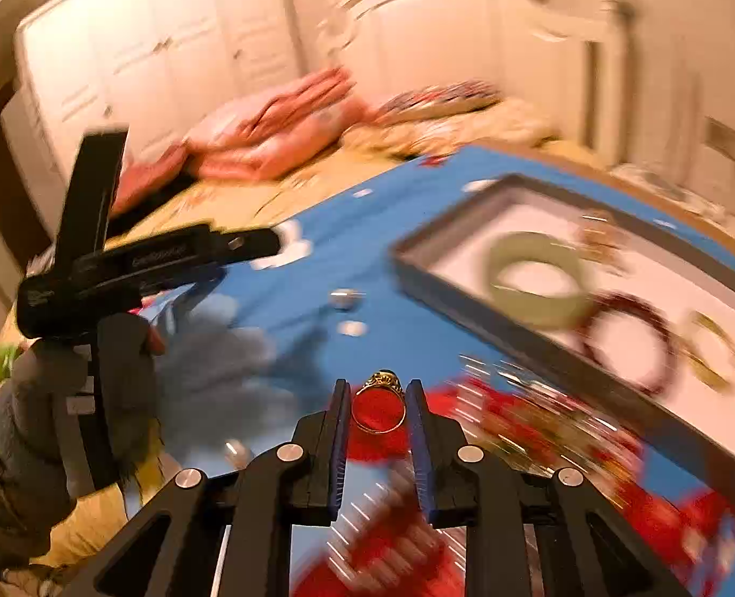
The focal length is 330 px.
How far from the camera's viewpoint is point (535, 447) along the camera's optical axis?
0.126 metres

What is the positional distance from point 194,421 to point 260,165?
0.910m

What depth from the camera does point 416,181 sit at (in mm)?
347

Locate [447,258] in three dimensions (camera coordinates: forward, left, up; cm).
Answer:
(24.3, -6.0, 3.1)

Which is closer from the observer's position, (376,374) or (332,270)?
(376,374)

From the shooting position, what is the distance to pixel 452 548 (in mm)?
104

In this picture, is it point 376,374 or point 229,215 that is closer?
point 376,374

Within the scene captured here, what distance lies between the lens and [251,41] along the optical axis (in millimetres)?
1535

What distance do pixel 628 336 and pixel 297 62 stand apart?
7.894 feet

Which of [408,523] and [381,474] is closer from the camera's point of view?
[408,523]

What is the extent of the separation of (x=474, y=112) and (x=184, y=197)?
1.020 meters

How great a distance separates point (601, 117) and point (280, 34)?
197.5cm

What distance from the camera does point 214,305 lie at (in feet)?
0.829

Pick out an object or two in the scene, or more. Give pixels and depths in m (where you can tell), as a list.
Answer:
- gold ring (379, 404)
- blue cloud-print cloth (371, 246): 0.273 m

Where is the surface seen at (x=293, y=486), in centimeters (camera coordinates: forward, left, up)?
(6.8, 1.8, -4.4)

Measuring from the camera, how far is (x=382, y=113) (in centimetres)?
96.7

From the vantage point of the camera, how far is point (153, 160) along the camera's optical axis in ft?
3.568

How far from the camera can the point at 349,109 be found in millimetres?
1053
